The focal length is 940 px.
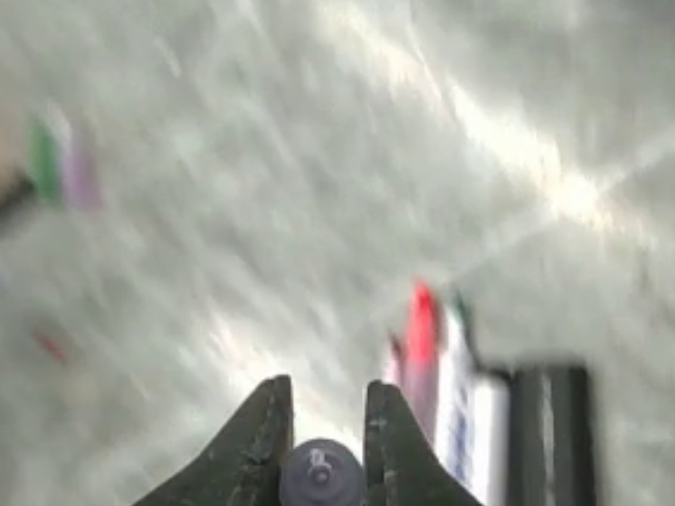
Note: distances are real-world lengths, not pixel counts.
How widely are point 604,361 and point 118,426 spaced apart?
192 millimetres

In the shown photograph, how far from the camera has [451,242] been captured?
0.334 m

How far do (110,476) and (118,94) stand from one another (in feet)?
0.524

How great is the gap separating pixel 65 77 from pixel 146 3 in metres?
0.049

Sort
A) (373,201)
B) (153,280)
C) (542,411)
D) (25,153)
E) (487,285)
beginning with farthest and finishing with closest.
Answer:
1. (25,153)
2. (153,280)
3. (373,201)
4. (487,285)
5. (542,411)

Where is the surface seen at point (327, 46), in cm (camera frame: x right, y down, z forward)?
(-0.4, -8.0, 36.8)

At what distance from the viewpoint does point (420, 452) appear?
0.110 meters

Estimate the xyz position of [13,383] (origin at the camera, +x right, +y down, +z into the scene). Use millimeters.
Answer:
(-138, 55, 400)

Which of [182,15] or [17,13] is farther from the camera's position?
[17,13]

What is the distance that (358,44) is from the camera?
1.190 feet

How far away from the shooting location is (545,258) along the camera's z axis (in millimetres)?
319

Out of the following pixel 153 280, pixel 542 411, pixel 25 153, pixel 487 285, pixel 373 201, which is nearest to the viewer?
pixel 542 411

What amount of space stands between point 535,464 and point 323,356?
90 millimetres

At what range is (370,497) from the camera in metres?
0.097

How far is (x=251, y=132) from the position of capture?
1.230ft

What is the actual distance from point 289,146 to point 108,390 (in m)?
0.122

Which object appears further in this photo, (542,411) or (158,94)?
(158,94)

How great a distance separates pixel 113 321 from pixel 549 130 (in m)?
0.189

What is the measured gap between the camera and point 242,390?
0.356 metres

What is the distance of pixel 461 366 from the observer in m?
0.316

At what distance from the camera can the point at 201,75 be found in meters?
0.389

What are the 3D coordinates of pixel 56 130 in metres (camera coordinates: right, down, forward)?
(-0.122, -0.053, 0.412)

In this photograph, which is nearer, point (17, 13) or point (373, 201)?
point (373, 201)
